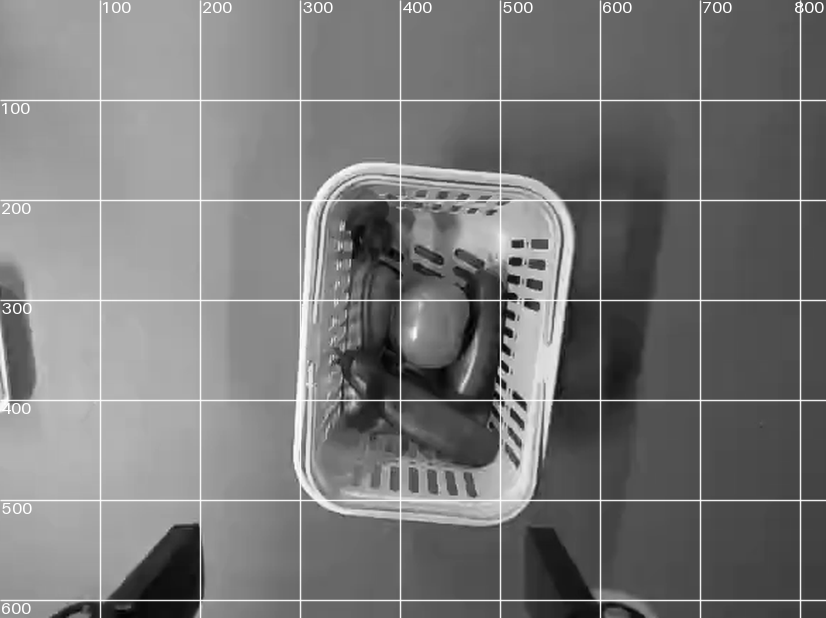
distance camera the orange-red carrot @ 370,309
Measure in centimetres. 52.6 centimeters
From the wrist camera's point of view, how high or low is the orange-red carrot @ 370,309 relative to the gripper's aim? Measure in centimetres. Up: 4.1 centimeters
